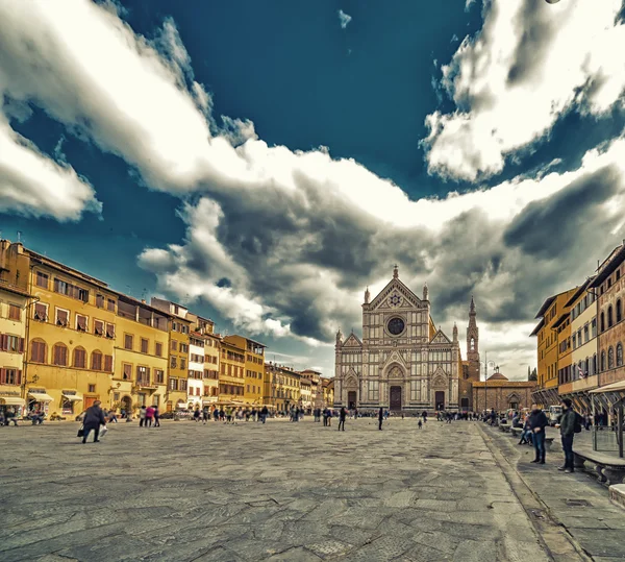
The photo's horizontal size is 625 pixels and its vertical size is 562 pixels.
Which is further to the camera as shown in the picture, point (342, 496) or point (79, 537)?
point (342, 496)

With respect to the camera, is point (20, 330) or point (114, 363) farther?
point (114, 363)

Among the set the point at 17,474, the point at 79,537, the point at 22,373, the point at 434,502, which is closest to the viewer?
the point at 79,537

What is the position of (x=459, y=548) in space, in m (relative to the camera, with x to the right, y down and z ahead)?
(1.58, 2.87, 5.63)

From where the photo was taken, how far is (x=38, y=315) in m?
34.9

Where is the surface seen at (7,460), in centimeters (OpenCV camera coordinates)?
(-747, 439, 1289)

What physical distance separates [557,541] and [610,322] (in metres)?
30.5

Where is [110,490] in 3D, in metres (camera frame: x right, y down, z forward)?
(-3.33, 3.46, 8.70)

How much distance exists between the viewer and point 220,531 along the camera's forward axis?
6.19m

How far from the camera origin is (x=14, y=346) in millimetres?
32750

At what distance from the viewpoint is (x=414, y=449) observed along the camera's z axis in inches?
728

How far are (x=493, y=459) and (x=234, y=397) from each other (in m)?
57.4

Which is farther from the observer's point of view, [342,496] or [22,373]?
[22,373]

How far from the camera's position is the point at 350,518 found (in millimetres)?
6906

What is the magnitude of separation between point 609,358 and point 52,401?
36463mm

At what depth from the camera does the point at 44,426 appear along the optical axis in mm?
30125

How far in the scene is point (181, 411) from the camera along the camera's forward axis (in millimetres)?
52281

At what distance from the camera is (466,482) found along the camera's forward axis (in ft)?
34.4

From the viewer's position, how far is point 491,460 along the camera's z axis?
50.3 feet

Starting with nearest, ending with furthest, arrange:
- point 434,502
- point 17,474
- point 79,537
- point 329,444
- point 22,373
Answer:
point 79,537 → point 434,502 → point 17,474 → point 329,444 → point 22,373

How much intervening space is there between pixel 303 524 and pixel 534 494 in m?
5.03

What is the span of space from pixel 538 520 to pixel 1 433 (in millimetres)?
24608

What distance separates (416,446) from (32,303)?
88.3 feet
